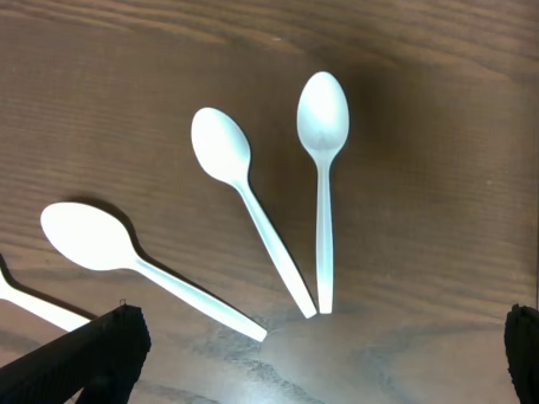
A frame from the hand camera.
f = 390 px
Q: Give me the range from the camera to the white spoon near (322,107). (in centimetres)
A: Approximately 27.8 centimeters.
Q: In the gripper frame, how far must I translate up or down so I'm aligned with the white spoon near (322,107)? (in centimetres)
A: Up 0.4 centimeters.
